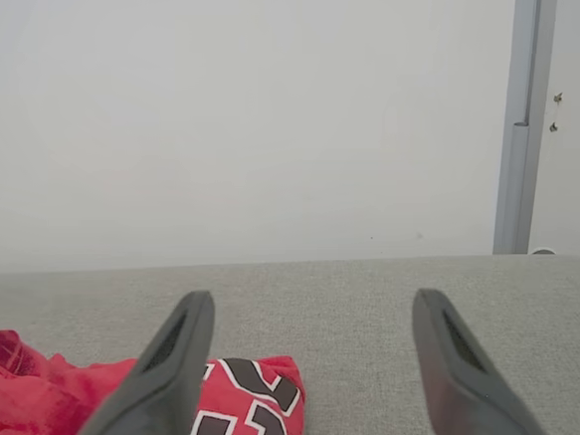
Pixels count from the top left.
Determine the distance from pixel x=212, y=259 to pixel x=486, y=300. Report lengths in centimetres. They're about 41.6 centimetres apart.
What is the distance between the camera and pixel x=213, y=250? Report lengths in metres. Its depth is about 0.713 metres.
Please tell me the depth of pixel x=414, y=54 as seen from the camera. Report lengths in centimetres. Roughly 59.6 centimetres.
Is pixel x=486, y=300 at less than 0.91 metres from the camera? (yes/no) yes
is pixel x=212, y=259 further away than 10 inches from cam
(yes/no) yes
